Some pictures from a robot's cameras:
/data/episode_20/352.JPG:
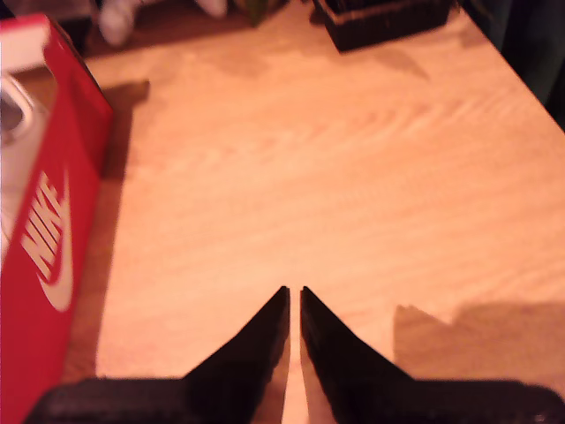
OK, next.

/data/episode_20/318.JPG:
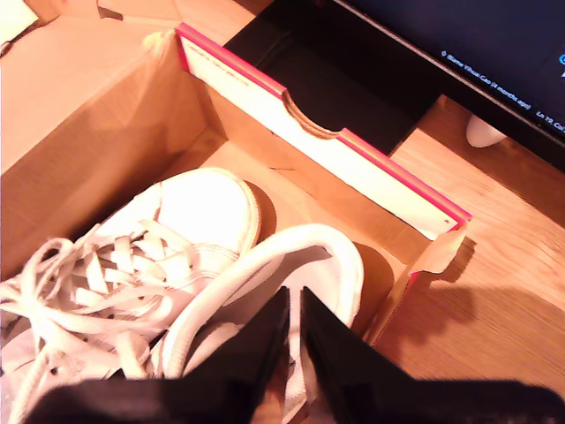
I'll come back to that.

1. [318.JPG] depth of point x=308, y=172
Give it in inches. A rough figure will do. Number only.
12
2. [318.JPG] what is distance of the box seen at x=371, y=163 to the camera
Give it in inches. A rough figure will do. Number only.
9
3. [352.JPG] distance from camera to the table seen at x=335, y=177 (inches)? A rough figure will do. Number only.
13
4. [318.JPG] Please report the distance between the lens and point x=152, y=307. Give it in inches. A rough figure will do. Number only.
9
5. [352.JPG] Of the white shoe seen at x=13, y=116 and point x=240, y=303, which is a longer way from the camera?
white shoe seen at x=13, y=116
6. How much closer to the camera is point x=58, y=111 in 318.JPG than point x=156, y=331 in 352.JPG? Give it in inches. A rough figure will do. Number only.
2
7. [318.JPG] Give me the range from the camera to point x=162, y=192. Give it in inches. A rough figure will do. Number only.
11
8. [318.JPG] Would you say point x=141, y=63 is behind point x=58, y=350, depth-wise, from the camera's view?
yes
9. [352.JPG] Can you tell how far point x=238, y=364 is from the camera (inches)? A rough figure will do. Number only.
3
